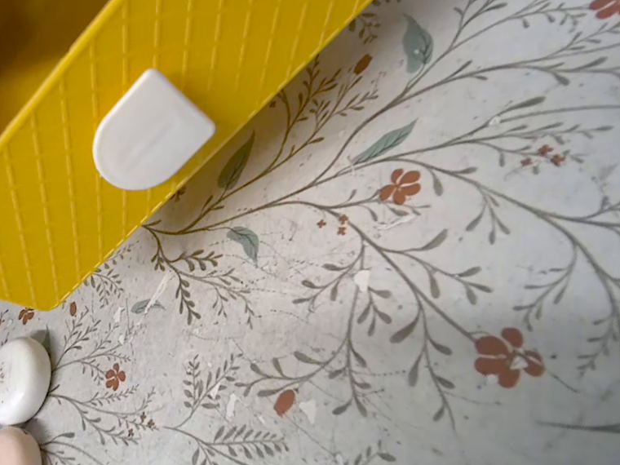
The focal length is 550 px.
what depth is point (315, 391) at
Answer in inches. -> 8.8 in.
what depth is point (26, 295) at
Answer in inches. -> 7.9 in.
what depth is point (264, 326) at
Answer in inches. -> 9.7 in.
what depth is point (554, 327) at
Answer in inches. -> 7.8 in.
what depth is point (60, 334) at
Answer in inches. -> 12.1 in.
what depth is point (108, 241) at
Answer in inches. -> 8.0 in.
